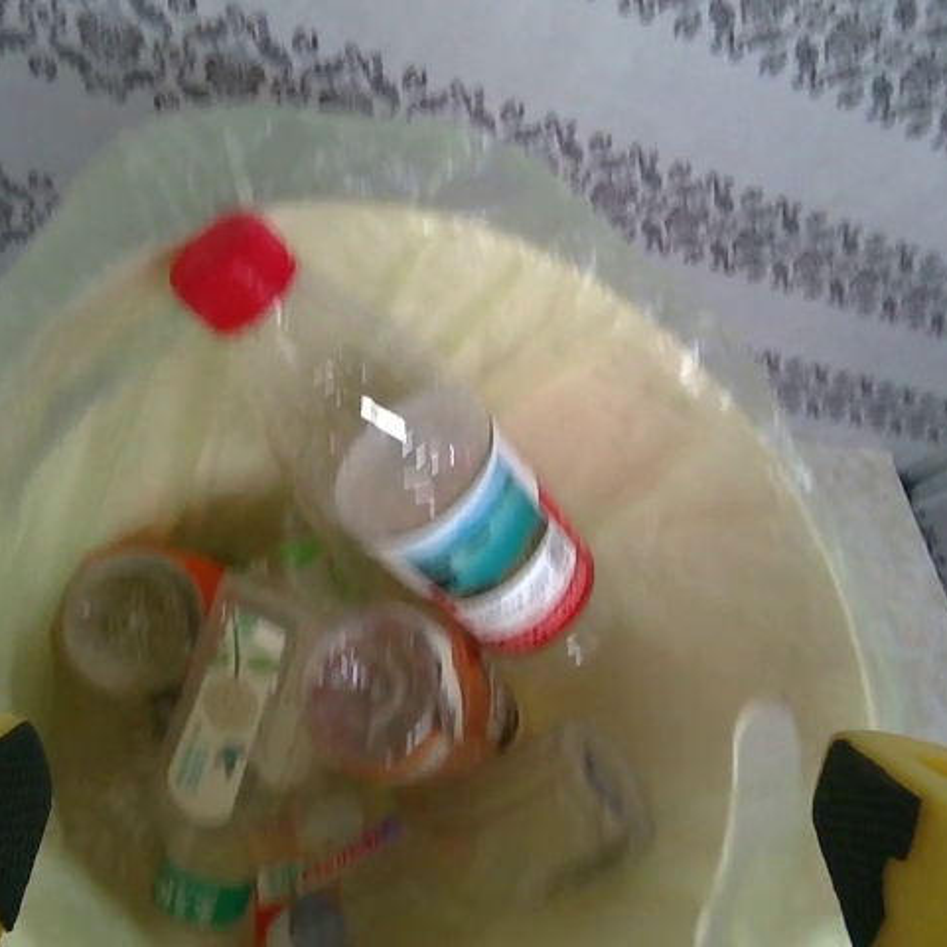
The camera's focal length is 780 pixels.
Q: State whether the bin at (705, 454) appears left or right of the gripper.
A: right
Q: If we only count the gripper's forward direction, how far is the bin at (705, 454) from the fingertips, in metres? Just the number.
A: 0.194
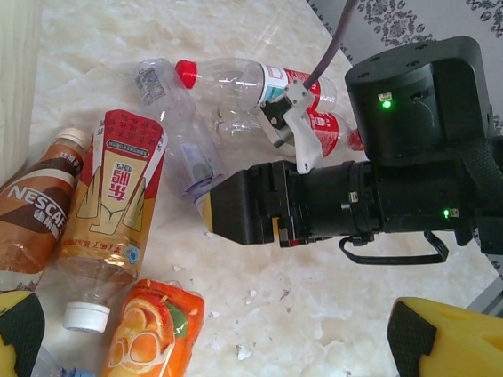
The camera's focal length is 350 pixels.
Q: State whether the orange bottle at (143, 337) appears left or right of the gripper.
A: left
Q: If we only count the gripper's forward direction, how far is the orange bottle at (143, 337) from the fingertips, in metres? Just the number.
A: 0.098
